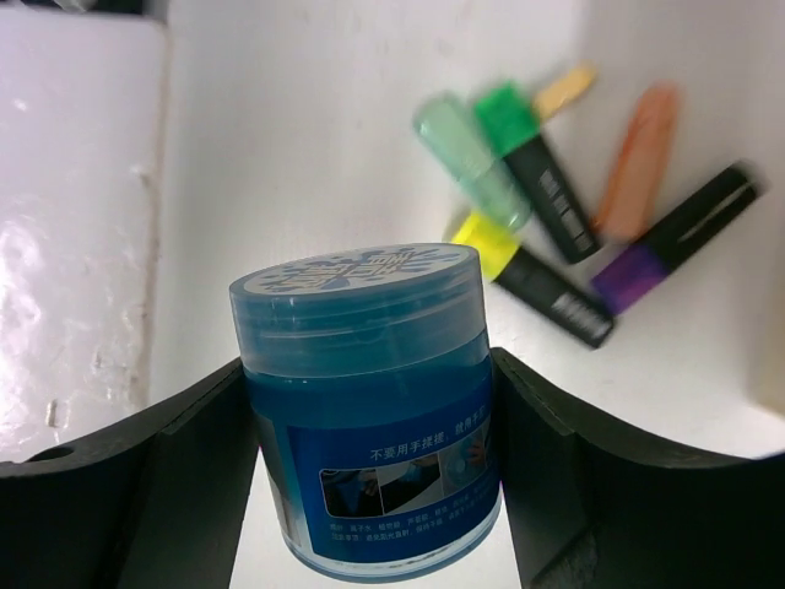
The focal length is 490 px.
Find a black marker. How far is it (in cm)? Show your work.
Position in the image: (508, 119)
Opposite edges: (492, 90), (583, 259)
Span in the image = √((583 − 492)² + (259 − 90)²) = 192 px
Real span ≈ 10.4 cm
Depth = focal length × real span ÷ span in the image = 490 × 10.4 ÷ 192 = 26.5 cm
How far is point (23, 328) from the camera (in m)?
0.29
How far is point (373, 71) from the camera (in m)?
0.27
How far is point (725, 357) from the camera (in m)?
0.28
